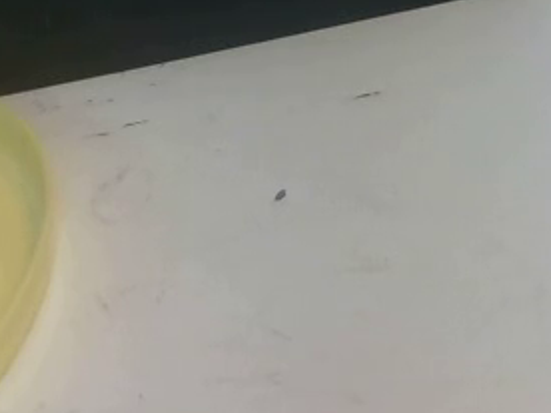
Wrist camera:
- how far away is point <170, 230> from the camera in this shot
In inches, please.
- 14.5 inches
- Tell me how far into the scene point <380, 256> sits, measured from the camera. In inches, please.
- 13.1 inches
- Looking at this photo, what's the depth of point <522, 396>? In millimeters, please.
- 283 millimeters
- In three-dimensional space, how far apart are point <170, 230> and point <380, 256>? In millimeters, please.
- 70 millimeters
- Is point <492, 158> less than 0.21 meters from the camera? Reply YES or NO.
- NO
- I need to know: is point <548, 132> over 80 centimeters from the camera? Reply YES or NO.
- NO
